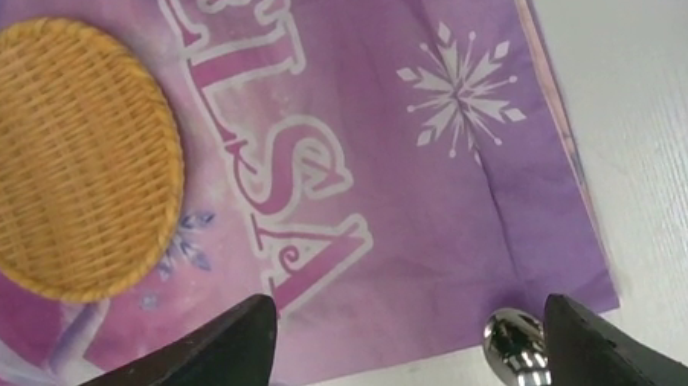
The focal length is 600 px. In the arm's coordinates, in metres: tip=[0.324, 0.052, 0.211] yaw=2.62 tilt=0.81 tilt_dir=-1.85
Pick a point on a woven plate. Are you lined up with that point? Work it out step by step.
Woven plate: pixel (64, 150)
Where the gripper would land if it went straight down: (495, 227)
Error right in the image ≈ -0.281 m
Error up in the image ≈ 0.043 m
Image right, in the arm's axes = (cos(yaw), sin(yaw)) = (cos(2.62), sin(2.62)) = (-0.867, 0.498)
Image up, in the arm's axes = (-sin(yaw), cos(yaw)) = (-0.498, -0.867)
Move = error right × image right + error up × image up = -0.281 × (-0.867, 0.498) + 0.043 × (-0.498, -0.867) = (0.222, -0.177) m
New position = tip + move = (0.324, 0.052) + (0.222, -0.177) = (0.546, -0.125) m
Distance to move = √(0.222² + (-0.177)²) = 0.284 m
Lined up (within 0.02 m)? 0.284 ≥ 0.02, so no
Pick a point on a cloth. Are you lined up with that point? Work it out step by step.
Cloth: pixel (342, 49)
Where the gripper would land if it went straight down: (495, 227)
Error right in the image ≈ -0.086 m
Error up in the image ≈ 0.098 m
Image right, in the arm's axes = (cos(yaw), sin(yaw)) = (cos(2.62), sin(2.62)) = (-0.867, 0.498)
Image up, in the arm's axes = (-sin(yaw), cos(yaw)) = (-0.498, -0.867)
Move = error right × image right + error up × image up = -0.086 × (-0.867, 0.498) + 0.098 × (-0.498, -0.867) = (0.026, -0.128) m
New position = tip + move = (0.324, 0.052) + (0.026, -0.128) = (0.350, -0.076) m
Distance to move = √(0.026² + (-0.128)²) = 0.131 m
Lined up (within 0.02 m)? 0.131 ≥ 0.02, so no
